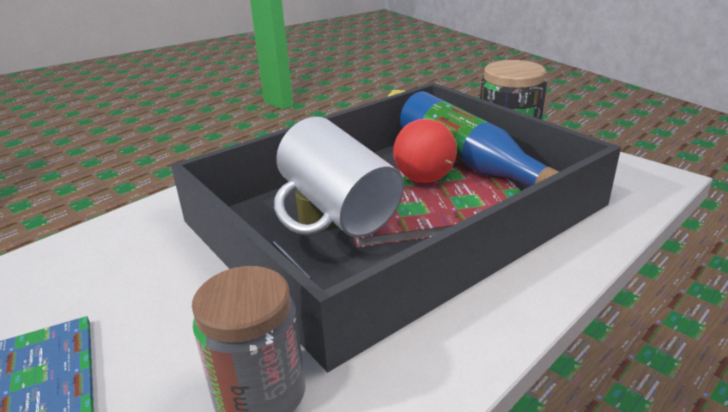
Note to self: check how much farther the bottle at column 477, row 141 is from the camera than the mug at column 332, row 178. Something like 0.143m.
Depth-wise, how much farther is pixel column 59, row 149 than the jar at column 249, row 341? Looks like 2.020m.
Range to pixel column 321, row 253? I'd say 0.588m.
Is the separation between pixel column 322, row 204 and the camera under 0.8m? yes
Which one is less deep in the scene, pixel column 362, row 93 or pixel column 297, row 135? It looks like pixel column 297, row 135 is nearer.
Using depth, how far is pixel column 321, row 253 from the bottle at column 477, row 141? About 0.234m.
